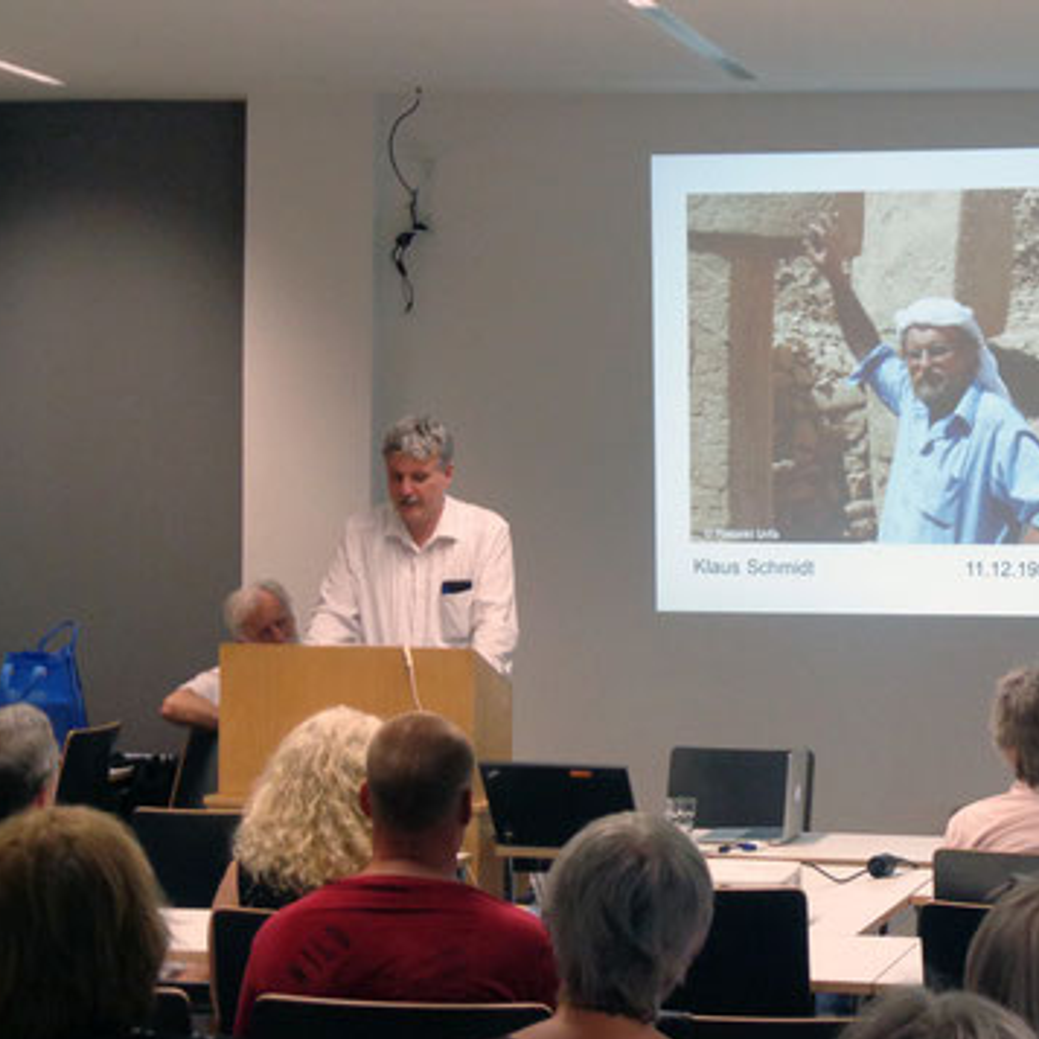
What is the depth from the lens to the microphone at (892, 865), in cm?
472.1
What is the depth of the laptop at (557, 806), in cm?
438.3
